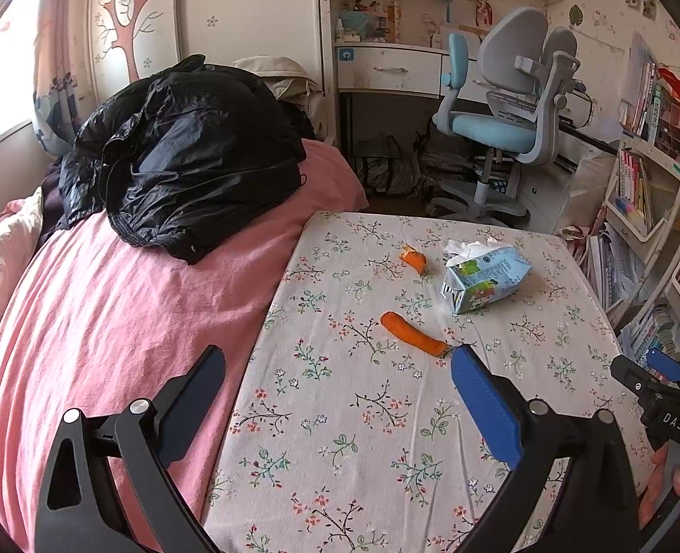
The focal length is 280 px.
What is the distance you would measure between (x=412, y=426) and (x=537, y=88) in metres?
0.910

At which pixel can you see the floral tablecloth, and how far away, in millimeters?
(366, 428), 222 millimeters

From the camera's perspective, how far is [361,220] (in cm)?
46.2

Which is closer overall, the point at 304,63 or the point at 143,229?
the point at 143,229

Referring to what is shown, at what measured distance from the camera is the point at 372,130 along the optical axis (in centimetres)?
147.3

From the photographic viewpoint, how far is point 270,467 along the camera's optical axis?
19.2cm

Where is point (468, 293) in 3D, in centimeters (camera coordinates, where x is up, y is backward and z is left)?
(-2.0, -29.4, -14.5)

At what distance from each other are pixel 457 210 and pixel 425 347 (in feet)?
3.264

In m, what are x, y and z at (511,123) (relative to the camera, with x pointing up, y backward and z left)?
(0.462, -0.643, -0.526)

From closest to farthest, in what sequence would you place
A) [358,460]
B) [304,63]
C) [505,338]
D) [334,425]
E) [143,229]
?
[358,460] < [334,425] < [505,338] < [143,229] < [304,63]

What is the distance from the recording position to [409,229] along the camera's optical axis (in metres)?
0.446

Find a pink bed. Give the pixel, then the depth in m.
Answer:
(102, 319), 0.247 m

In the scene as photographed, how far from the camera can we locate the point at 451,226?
1.481 feet

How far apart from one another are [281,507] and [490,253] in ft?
1.228

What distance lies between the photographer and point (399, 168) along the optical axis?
52.98 inches

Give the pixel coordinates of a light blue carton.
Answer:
[487,279]

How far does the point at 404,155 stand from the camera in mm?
1392

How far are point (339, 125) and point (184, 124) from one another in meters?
0.805

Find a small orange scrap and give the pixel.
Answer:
(414, 258)

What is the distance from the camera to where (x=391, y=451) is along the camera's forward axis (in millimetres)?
205

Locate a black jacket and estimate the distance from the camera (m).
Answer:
(184, 155), 0.402 m

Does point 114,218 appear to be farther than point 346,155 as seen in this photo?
No
